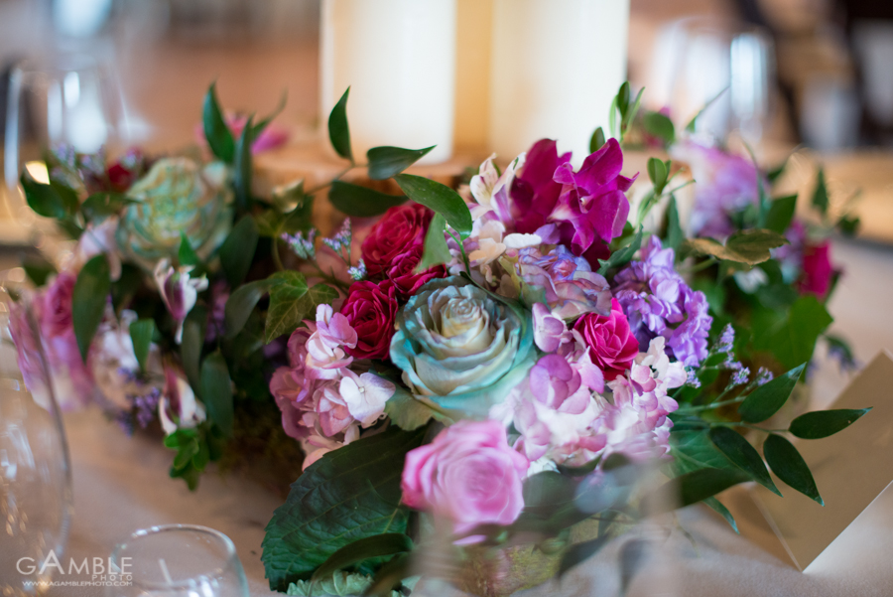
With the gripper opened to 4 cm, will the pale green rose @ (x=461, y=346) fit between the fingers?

No

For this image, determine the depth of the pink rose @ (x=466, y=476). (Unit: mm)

394 mm

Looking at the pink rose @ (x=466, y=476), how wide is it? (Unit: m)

0.052 m

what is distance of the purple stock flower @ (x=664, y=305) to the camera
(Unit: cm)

49.0 cm

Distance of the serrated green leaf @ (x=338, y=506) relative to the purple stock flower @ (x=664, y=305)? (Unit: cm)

20.1 cm

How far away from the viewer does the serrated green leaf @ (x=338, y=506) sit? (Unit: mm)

471 mm

